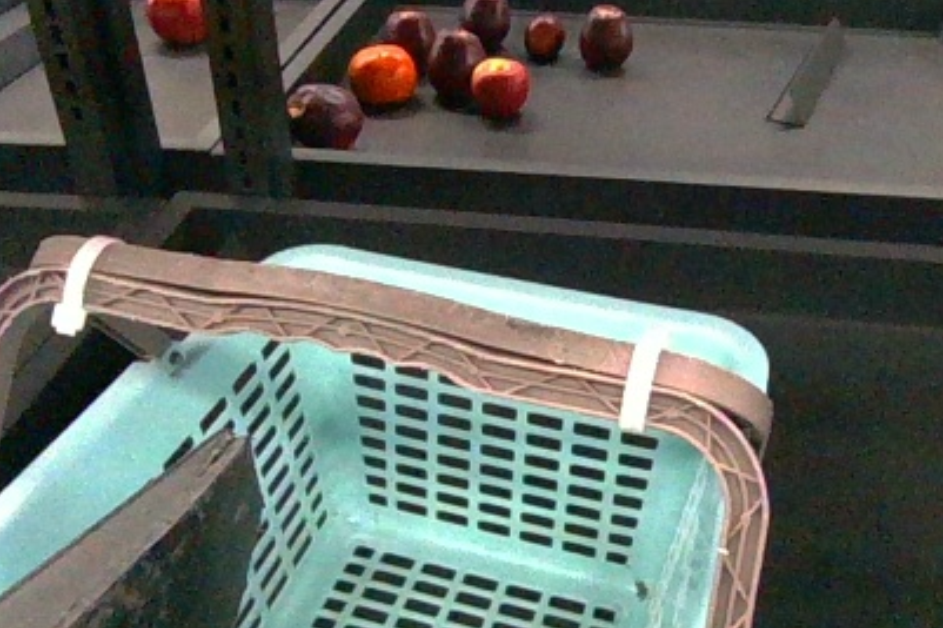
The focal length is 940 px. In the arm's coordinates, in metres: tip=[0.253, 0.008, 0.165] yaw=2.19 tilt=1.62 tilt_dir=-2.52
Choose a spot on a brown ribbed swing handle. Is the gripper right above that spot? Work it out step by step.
Brown ribbed swing handle: at (382, 314)
Going straight down, the gripper lands: below the picture
Gap right in the picture ~ -0.060 m
Gap up in the picture ~ 0.186 m
Picture right, in the arm's axes = (cos(yaw), sin(yaw)) = (cos(2.19), sin(2.19)) = (-0.580, 0.814)
Picture up, in the arm's axes = (-sin(yaw), cos(yaw)) = (-0.814, -0.580)
Move = gap right * picture right + gap up * picture up = -0.060 * (-0.580, 0.814) + 0.186 * (-0.814, -0.580) = (-0.117, -0.157) m
Target = tip + move = (0.253, 0.008) + (-0.117, -0.157) = (0.136, -0.149) m
Length of the move = sqrt((-0.117)**2 + (-0.157)**2) = 0.196 m
Lined up (within 0.02 m)? 0.196 >= 0.02, so no
